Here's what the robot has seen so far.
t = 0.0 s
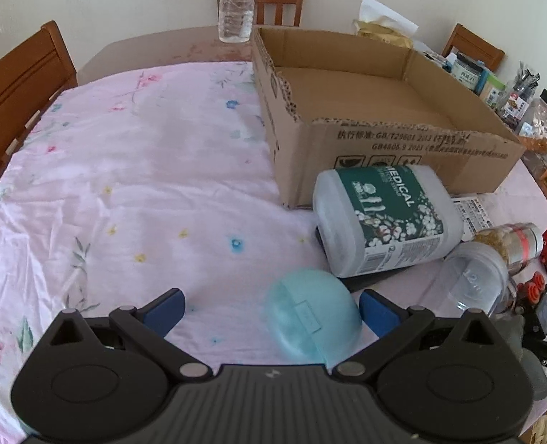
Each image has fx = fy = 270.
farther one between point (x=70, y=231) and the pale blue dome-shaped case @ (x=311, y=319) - Point (x=70, y=231)
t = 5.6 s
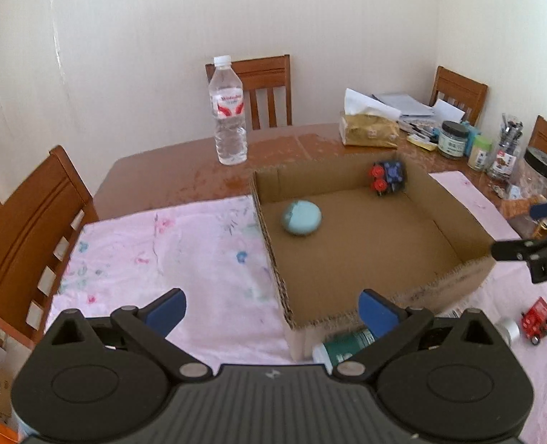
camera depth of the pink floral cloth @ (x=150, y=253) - 35.3 cm
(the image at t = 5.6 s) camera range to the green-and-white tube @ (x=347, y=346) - 19.4 cm
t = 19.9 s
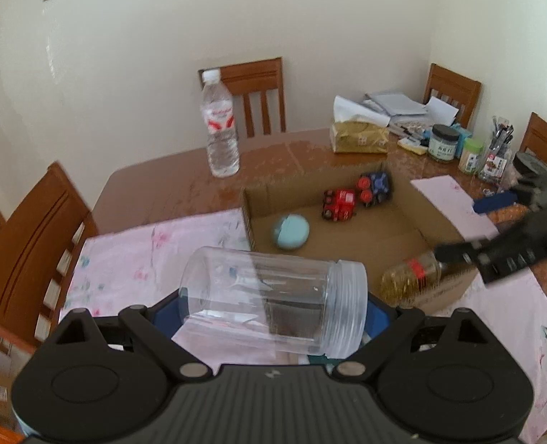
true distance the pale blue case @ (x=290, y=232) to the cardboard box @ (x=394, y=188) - 19.5 cm
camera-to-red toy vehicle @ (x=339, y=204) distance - 39.4 cm
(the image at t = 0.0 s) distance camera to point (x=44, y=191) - 18.3 cm
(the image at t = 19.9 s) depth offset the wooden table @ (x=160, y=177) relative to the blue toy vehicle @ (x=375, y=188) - 17.9 cm
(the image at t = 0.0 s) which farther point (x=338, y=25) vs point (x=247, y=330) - Point (x=338, y=25)
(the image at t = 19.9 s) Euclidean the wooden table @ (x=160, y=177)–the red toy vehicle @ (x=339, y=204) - 41.4 cm
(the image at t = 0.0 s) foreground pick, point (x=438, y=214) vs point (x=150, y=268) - Point (x=438, y=214)
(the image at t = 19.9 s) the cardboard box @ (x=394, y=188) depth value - 40.8 cm
